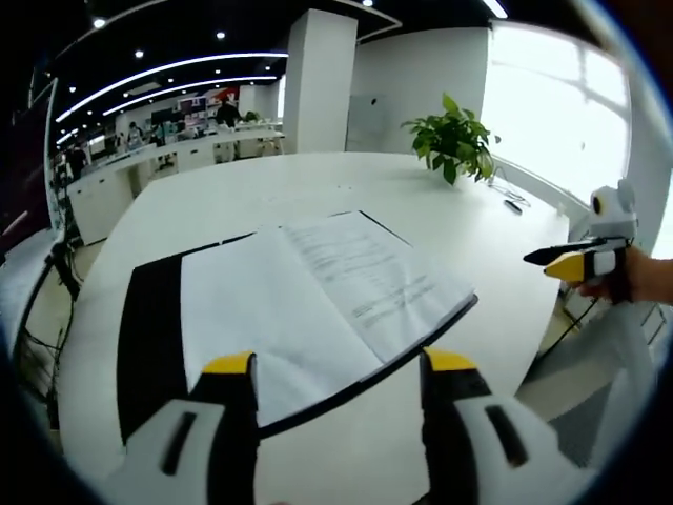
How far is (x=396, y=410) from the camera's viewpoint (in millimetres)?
161

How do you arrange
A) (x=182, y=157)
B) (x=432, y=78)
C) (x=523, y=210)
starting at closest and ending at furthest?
(x=523, y=210), (x=182, y=157), (x=432, y=78)

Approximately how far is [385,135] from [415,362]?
3.315m

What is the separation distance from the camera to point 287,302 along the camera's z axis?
0.256 meters

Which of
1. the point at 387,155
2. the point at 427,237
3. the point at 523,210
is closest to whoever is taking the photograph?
the point at 427,237

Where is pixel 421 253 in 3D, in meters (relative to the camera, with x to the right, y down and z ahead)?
(0.147, 0.001, 0.376)

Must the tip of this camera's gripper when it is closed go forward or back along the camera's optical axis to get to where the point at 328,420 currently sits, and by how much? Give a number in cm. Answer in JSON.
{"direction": "forward", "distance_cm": 3.7}

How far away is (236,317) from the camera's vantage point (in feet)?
0.759

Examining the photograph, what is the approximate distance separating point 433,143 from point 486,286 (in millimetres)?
650

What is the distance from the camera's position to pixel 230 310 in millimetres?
239

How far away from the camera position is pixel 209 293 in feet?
0.846

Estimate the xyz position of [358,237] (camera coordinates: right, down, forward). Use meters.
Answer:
(0.034, -0.026, 0.388)

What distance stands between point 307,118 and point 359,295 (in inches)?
110.48

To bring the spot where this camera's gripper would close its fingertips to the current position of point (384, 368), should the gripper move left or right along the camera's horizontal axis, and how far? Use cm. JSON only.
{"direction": "right", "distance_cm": 4.3}

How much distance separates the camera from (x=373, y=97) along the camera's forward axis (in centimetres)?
276.6

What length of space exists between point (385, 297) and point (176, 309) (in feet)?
0.906

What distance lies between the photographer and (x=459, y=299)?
0.874ft

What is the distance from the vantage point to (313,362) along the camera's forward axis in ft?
0.639

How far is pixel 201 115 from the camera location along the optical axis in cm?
335.5

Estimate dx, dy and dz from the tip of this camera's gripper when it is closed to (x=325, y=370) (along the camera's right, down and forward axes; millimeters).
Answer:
(-16, 53, 72)

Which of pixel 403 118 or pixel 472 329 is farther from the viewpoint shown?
pixel 403 118

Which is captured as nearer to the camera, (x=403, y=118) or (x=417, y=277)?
(x=417, y=277)

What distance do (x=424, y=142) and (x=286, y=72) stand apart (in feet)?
9.347

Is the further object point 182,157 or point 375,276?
point 182,157

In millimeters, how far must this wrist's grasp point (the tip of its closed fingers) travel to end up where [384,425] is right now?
108

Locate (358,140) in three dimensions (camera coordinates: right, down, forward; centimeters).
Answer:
(32.7, -187.3, 336.8)

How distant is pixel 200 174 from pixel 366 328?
877mm
